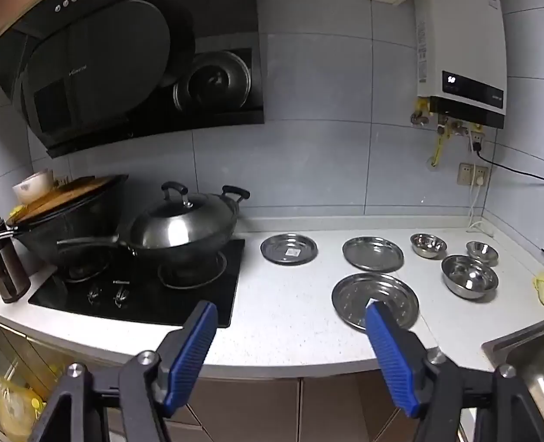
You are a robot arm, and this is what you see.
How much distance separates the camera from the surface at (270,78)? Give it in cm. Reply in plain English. The depth of the surface at (270,78) is 77.3 cm.
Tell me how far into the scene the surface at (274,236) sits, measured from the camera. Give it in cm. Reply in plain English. The camera sees the surface at (274,236) at a depth of 89.6 cm.
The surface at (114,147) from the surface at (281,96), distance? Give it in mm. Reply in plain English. The distance of the surface at (114,147) from the surface at (281,96) is about 648 mm.
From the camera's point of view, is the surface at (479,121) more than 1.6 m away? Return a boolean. False
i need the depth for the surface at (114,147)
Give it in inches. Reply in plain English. Looking through the camera, the surface at (114,147) is about 33.9 in away.
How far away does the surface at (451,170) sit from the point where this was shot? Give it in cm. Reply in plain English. The camera sees the surface at (451,170) at a depth of 87.1 cm.
